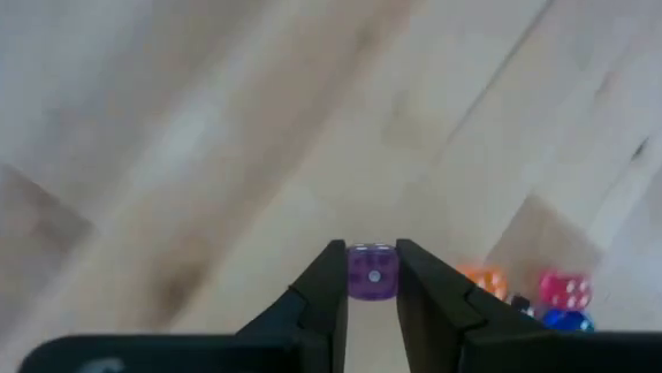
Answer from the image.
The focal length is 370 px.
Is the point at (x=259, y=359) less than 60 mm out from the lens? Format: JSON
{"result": true}
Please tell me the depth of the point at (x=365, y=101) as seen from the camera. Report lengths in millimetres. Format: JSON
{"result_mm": 152}
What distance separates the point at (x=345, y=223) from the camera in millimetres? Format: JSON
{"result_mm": 149}
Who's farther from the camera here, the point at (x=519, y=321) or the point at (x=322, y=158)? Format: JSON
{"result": "point at (x=322, y=158)"}
